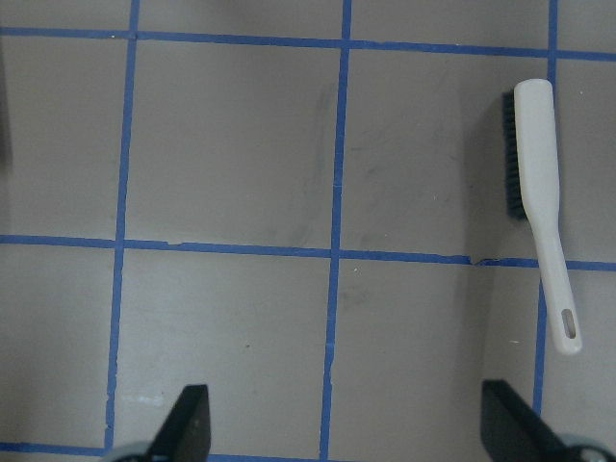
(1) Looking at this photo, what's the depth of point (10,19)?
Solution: About 0.508 metres from the camera.
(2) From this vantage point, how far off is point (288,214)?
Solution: It's 0.507 metres away.
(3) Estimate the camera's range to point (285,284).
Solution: I'd estimate 0.507 metres.
